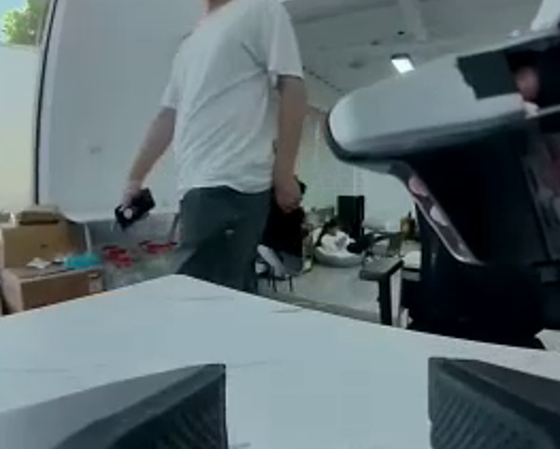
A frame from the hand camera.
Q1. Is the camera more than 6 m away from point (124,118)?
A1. no

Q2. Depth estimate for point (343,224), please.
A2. roughly 5.10 m

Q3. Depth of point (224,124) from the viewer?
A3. roughly 0.91 m

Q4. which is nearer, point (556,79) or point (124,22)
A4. point (556,79)

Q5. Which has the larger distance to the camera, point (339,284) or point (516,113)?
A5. point (339,284)

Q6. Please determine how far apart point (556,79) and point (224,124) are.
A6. roughly 0.89 m

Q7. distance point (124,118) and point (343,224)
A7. roughly 3.65 m

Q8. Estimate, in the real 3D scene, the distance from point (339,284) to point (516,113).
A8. roughly 3.45 m

